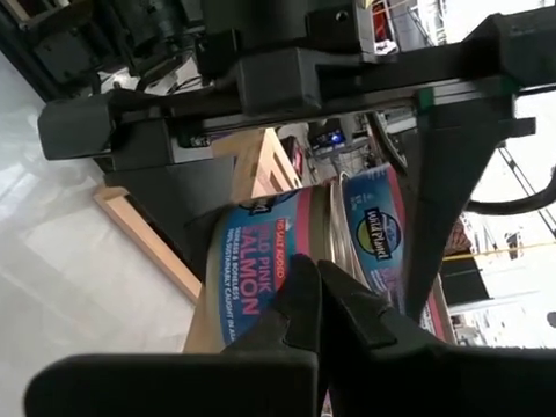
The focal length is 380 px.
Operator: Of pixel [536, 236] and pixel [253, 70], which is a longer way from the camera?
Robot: pixel [536, 236]
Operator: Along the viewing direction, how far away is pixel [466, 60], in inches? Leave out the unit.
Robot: 4.4
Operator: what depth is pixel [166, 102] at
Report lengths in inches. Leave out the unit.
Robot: 5.1
